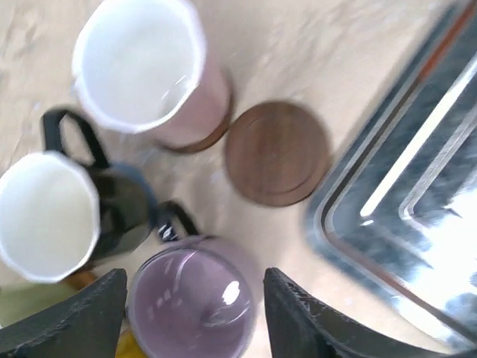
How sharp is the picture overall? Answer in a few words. soft and blurry
Quick one: lateral offset from the jaws to the pinkish-white mug located at (146, 68)? 4.3 cm left.
Quick one: fingertip distance to the steel tray located at (410, 205)? Roughly 21.7 cm.
what's the side-to-side gap from the fingers to the bare dark brown coaster located at (276, 152) 6.2 cm right.
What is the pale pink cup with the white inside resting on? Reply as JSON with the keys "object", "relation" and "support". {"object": "pale pink cup", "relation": "on", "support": "brown coaster"}
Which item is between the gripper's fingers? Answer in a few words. the purple mug
